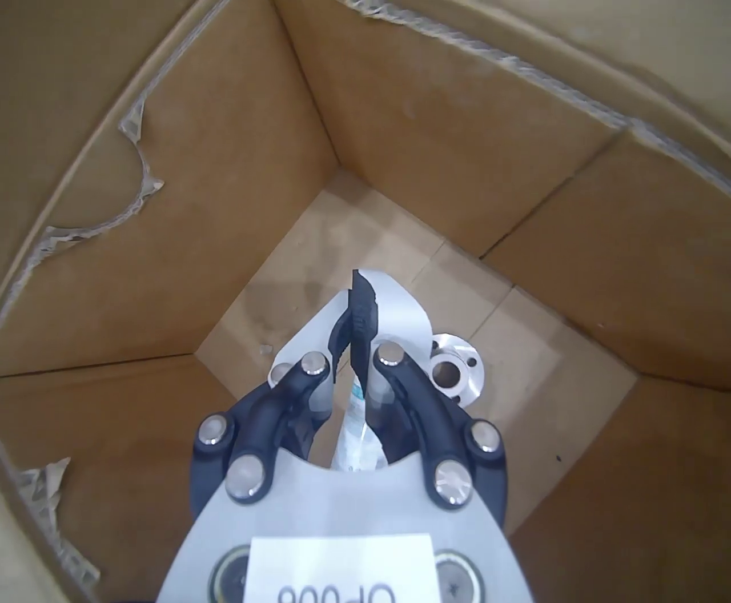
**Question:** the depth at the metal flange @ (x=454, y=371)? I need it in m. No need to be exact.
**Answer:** 0.21

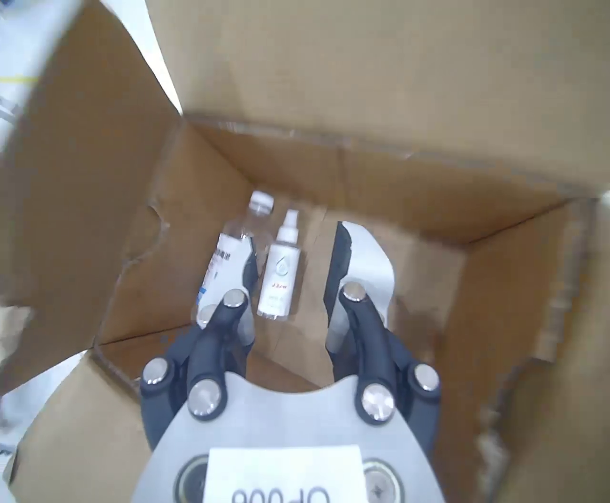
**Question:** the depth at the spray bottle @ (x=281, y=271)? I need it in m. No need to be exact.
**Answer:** 0.27

